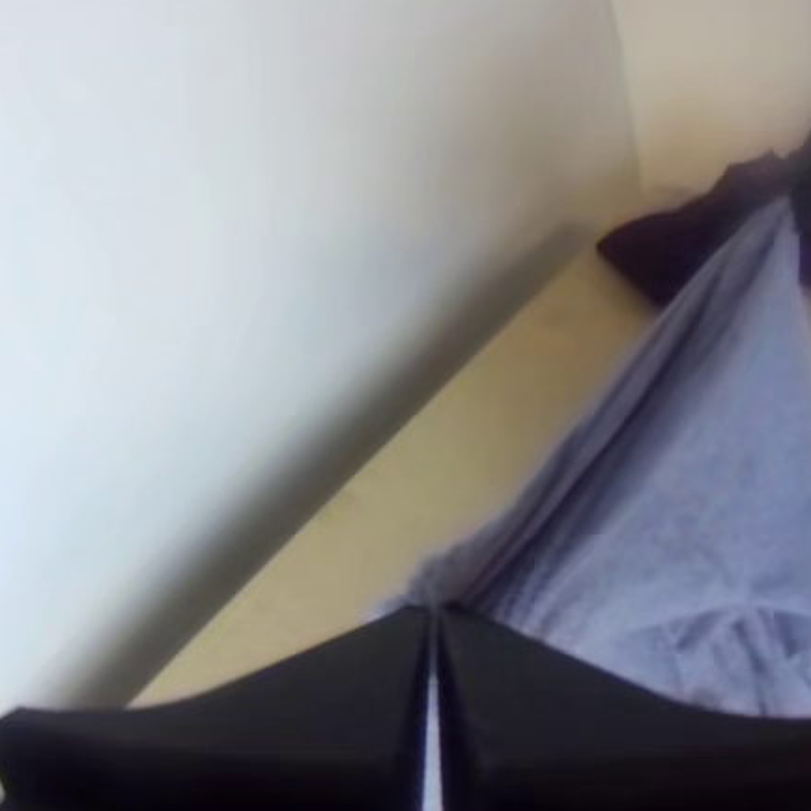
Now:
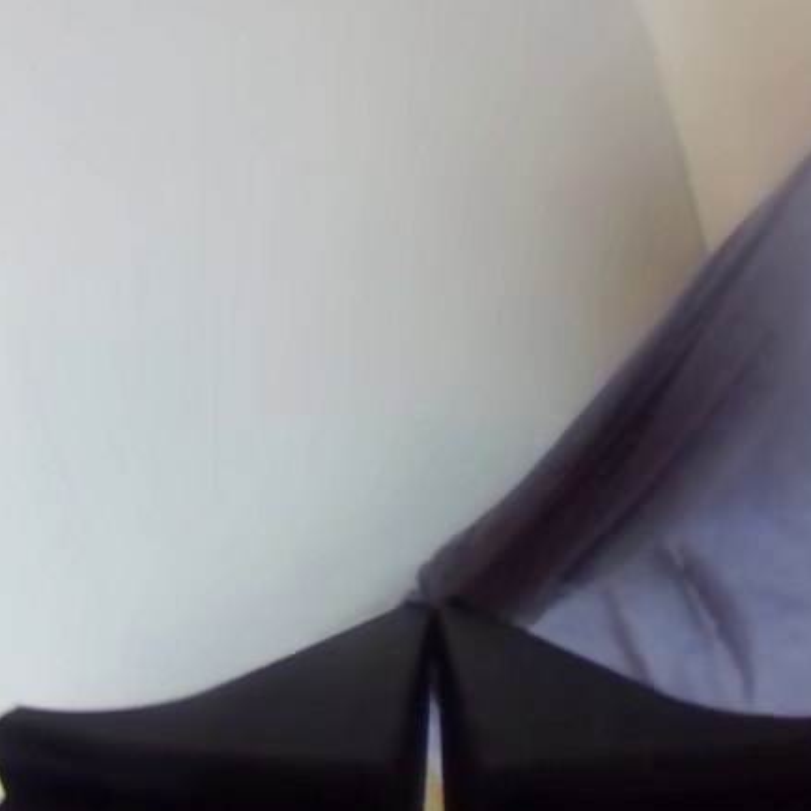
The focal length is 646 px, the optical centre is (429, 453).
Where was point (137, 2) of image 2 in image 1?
out of view
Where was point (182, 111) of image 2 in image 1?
out of view
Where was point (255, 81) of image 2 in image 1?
out of view
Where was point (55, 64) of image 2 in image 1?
out of view
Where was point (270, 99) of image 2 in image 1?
out of view
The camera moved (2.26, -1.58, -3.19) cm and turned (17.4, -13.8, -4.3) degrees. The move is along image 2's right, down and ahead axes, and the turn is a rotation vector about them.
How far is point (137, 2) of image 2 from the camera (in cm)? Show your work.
Same point in image 1: out of view, so can't triangulate
Depth ≈ 33.6 cm
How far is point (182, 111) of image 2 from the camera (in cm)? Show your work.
Same point in image 1: out of view, so can't triangulate
Depth ≈ 36.8 cm
